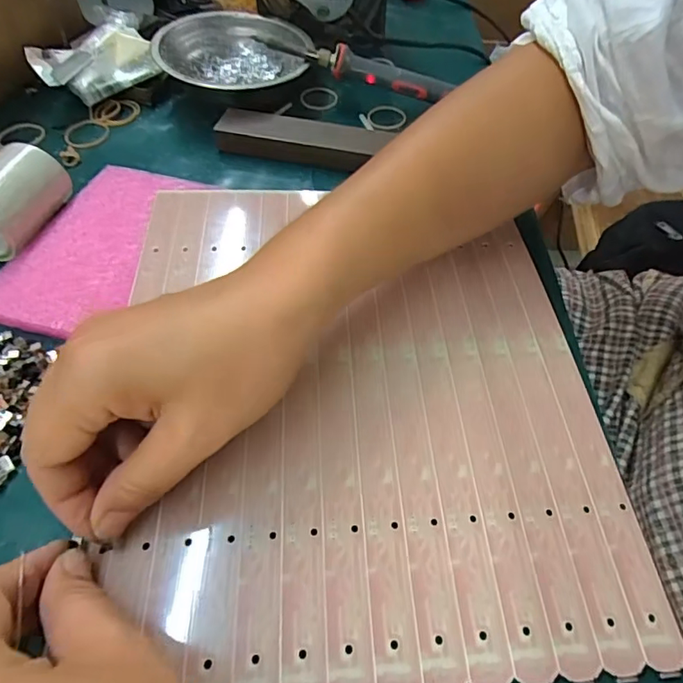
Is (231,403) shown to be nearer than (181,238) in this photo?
Yes

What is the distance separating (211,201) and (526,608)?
0.944ft

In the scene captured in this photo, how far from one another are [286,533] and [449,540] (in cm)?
6.9

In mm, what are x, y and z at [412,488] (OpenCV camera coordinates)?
(33, 65, 230)

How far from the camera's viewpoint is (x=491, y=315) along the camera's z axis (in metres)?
0.285

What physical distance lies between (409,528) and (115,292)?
0.670ft

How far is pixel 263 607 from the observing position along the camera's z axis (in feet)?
0.675

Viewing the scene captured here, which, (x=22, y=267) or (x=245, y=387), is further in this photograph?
(x=22, y=267)

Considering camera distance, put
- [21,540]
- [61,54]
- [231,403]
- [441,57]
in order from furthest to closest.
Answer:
1. [441,57]
2. [61,54]
3. [21,540]
4. [231,403]

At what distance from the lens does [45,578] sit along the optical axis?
0.193 metres

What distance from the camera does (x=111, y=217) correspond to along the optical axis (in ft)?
1.082

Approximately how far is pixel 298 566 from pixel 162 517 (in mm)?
62

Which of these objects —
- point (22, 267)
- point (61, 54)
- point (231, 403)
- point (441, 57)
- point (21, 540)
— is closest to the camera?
point (231, 403)

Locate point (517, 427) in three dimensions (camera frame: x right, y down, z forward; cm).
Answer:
(8.7, 4.2, 24.7)

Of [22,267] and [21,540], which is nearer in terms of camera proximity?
[21,540]

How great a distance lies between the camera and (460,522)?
0.222m

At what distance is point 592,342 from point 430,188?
0.222 meters

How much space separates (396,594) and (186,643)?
3.18 inches

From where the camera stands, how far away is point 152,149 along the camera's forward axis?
39.6 cm

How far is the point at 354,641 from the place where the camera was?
0.199 metres

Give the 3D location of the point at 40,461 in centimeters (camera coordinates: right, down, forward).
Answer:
(-10.8, 4.2, 19.2)

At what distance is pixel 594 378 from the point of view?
37.4 cm

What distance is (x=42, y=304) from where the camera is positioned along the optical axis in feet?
0.949
